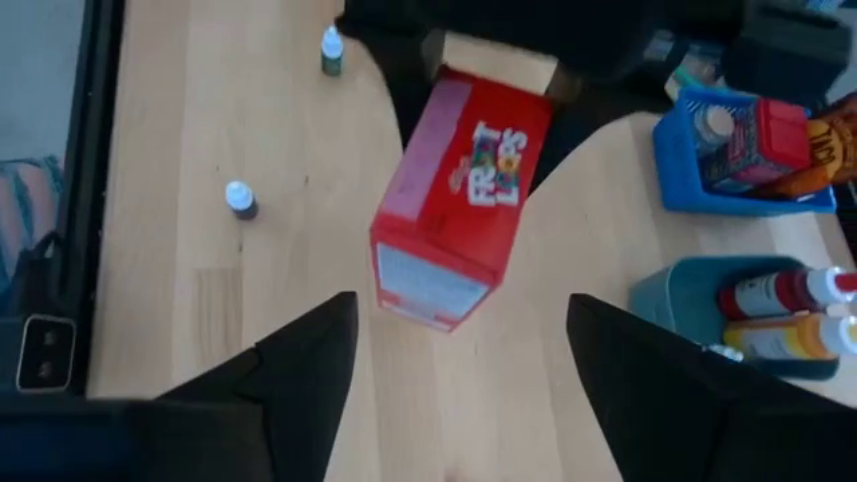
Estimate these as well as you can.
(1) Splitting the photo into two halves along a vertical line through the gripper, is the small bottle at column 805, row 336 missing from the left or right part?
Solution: Left.
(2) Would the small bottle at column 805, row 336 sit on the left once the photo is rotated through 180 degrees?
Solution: Yes.
